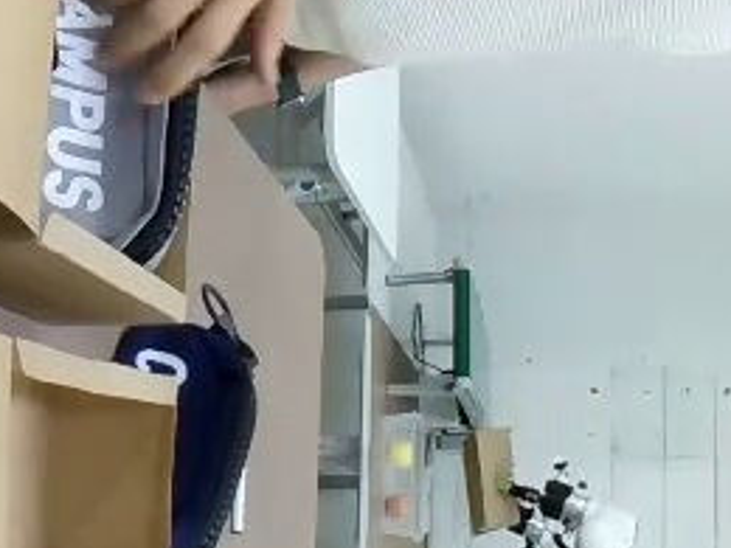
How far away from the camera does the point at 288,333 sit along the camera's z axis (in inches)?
43.77

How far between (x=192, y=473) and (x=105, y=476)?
0.381ft

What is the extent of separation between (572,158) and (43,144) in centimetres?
316.0

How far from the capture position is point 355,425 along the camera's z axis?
7.210ft

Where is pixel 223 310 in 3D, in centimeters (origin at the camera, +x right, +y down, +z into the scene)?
(-12.2, 3.1, 87.4)

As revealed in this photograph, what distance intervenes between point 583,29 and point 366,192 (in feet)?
2.687

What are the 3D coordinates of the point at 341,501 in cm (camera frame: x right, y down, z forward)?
(-5.4, 53.4, 235.6)

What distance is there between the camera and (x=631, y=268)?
364.0cm

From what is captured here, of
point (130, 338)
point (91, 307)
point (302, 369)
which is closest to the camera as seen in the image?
point (91, 307)

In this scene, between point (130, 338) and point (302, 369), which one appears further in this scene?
point (302, 369)

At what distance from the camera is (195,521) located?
0.646 m

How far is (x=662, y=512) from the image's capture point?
11.104 feet

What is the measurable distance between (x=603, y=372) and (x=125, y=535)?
124.64 inches

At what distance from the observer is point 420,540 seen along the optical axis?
8.340 ft

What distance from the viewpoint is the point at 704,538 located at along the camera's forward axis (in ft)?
10.922

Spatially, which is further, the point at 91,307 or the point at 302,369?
the point at 302,369

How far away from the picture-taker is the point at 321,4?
2.823ft

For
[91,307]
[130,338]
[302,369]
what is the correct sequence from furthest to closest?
[302,369]
[130,338]
[91,307]

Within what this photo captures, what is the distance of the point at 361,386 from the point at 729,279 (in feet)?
6.139

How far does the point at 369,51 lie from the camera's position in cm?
90.7

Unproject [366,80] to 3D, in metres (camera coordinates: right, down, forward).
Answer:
(0.005, -0.319, 1.655)

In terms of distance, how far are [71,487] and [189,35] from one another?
0.878 ft

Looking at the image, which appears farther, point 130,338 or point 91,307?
point 130,338
